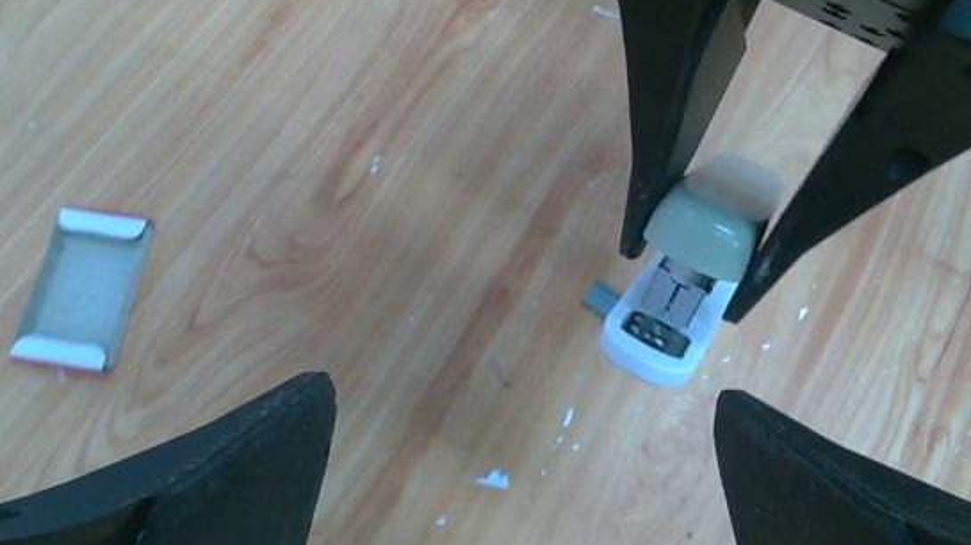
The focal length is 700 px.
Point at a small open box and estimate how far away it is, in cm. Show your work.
Pixel: (84, 291)
Edge pixels: (59, 366), (110, 212)
Size in the image = √((110 - 59)² + (366 - 212)²) = 162 px
Physical size ≈ 7.0 cm
Distance from the camera = focal length × physical size / size in the image = 700 × 7.0 / 162 = 30.2 cm
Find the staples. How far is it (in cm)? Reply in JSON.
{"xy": [669, 312], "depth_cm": 19.7}
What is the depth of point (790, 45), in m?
0.38
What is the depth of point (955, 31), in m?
0.10
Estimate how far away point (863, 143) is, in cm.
13.1
